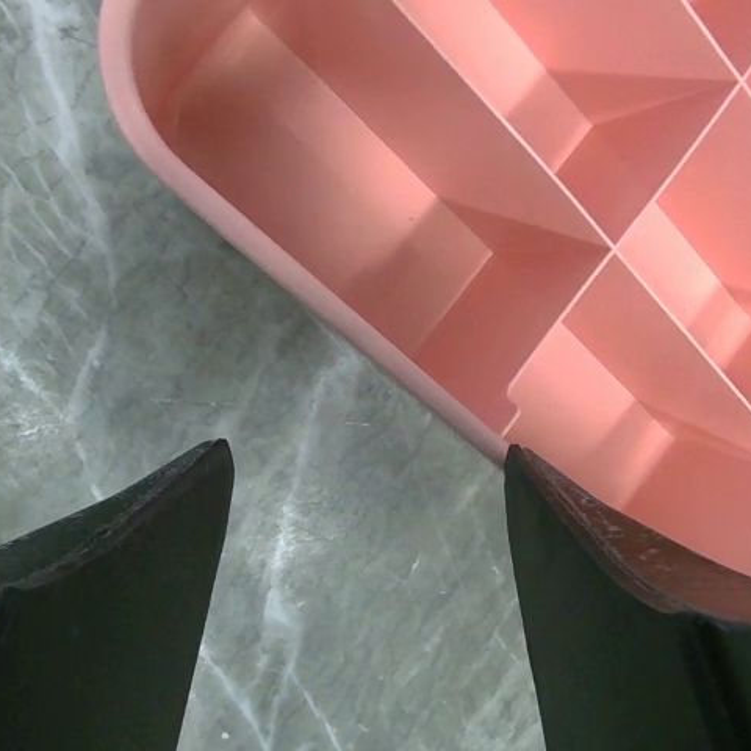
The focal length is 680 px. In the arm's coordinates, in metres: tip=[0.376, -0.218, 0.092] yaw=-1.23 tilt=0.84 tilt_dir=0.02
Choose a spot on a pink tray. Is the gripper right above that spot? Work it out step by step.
Pink tray: at (739, 246)
Spot straight below the gripper: (297, 410)
Offset right in the picture ≈ 0.155 m
Offset up in the picture ≈ 0.057 m
Picture right, in the arm's axes = (cos(yaw), sin(yaw)) = (cos(-1.23), sin(-1.23)) = (0.334, -0.942)
Picture up, in the arm's axes = (-sin(yaw), cos(yaw)) = (0.942, 0.334)
Move = offset right × picture right + offset up × picture up = 0.155 × (0.334, -0.942) + 0.057 × (0.942, 0.334) = (0.105, -0.127) m
New position = tip + move = (0.376, -0.218) + (0.105, -0.127) = (0.481, -0.345) m
Length of the move = √(0.105² + (-0.127)²) = 0.165 m
Lined up (within 0.02 m)? 0.165 ≥ 0.02, so no
